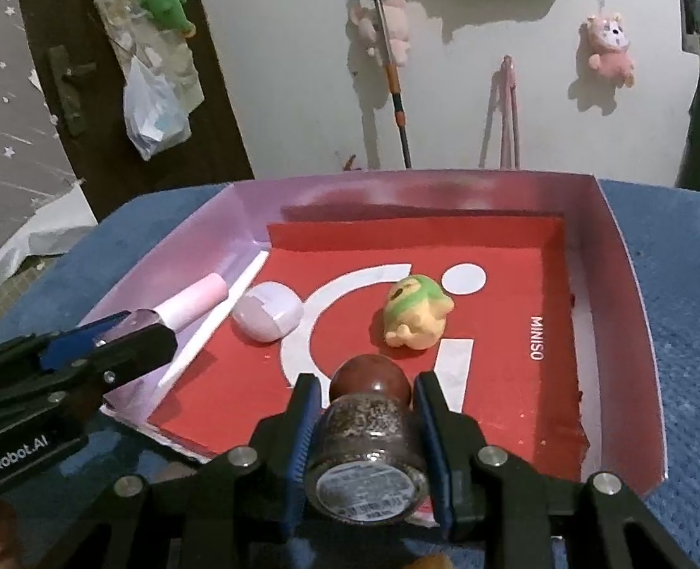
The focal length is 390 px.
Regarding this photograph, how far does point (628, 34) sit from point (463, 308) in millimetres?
1358

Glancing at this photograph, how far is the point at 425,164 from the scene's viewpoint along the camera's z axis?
1.41m

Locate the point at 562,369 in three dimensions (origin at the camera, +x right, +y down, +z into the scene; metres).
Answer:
(0.121, 0.049, 0.194)

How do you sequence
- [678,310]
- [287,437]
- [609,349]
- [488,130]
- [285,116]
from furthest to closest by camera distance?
[285,116] > [488,130] > [678,310] > [609,349] > [287,437]

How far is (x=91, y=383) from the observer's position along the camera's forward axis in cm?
12.1

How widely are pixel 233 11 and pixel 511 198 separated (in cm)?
143.7

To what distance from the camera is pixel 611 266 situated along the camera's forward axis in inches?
7.31

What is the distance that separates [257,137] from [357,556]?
63.17 inches

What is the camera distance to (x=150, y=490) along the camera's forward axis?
6.5 centimetres

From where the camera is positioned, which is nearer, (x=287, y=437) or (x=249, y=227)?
(x=287, y=437)

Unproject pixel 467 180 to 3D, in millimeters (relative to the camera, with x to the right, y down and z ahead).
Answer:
(87, -78, 271)

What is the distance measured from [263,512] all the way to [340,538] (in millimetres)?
117

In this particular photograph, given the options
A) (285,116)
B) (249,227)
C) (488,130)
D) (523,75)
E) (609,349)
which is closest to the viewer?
(609,349)

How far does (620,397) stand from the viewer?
0.14 meters

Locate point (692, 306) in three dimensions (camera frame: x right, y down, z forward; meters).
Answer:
(0.247, 0.015, 0.199)

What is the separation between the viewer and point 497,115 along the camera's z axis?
120.9cm

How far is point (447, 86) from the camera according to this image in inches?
47.00

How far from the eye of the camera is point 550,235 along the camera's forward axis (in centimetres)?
26.4

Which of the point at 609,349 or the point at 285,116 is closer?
the point at 609,349

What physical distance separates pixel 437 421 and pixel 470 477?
0.065ft

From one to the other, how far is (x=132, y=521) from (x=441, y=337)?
0.21 meters

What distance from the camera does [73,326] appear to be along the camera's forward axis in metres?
0.36

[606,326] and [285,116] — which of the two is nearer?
[606,326]
